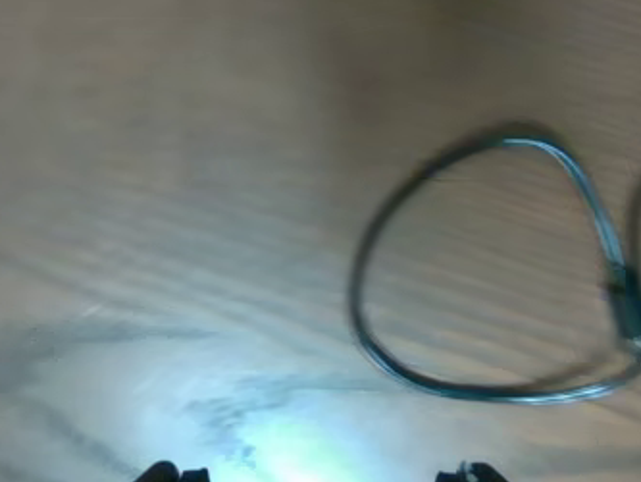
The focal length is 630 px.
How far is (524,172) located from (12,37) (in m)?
0.203

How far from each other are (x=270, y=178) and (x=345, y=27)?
0.063 metres

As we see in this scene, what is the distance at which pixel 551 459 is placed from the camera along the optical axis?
250 mm

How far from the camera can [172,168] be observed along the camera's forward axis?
243 mm

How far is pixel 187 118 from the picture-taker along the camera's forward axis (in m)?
0.243

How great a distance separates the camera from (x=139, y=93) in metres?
0.242

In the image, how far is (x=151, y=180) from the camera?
24.4 cm

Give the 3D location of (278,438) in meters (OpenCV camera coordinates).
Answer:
(-0.017, 0.080, 0.248)

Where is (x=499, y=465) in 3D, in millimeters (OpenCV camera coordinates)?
(73, 92, 250)

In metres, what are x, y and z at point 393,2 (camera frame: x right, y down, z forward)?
(0.028, -0.090, 0.242)

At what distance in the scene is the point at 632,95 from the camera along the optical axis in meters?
0.245

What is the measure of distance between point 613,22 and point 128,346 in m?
0.226

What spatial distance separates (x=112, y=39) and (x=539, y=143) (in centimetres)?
16.8

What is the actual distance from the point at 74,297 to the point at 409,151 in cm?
14.3

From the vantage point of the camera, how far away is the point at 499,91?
24.4 centimetres

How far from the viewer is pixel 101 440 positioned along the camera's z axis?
0.247 meters

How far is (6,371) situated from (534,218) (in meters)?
0.217

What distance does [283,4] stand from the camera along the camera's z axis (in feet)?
0.793
